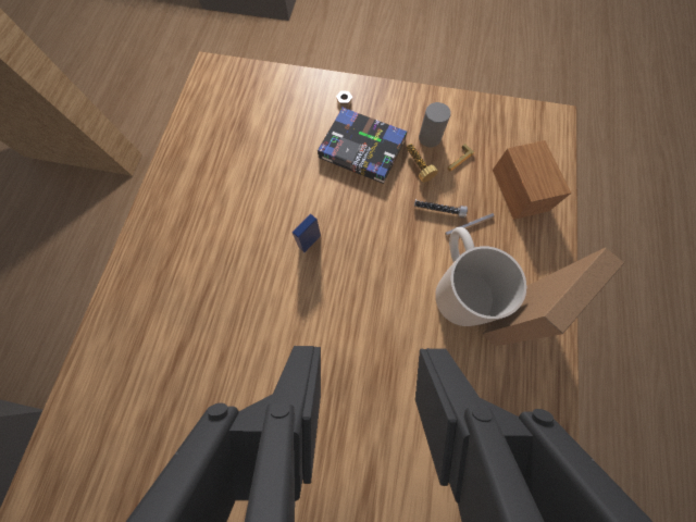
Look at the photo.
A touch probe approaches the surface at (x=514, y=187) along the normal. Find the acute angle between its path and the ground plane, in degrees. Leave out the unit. 0
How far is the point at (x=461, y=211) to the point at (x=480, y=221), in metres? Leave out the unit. 0.029
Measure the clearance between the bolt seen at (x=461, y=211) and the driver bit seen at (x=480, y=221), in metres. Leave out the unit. 0.007
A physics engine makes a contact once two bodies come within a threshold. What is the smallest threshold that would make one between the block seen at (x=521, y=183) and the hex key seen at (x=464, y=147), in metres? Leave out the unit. 0.034
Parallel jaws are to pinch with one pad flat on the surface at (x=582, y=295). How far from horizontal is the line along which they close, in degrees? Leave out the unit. 90
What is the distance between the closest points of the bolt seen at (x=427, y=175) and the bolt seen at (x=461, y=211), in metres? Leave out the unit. 0.028
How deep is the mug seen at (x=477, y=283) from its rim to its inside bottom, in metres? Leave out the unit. 0.073
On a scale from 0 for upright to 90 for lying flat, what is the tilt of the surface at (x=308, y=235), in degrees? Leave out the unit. 1
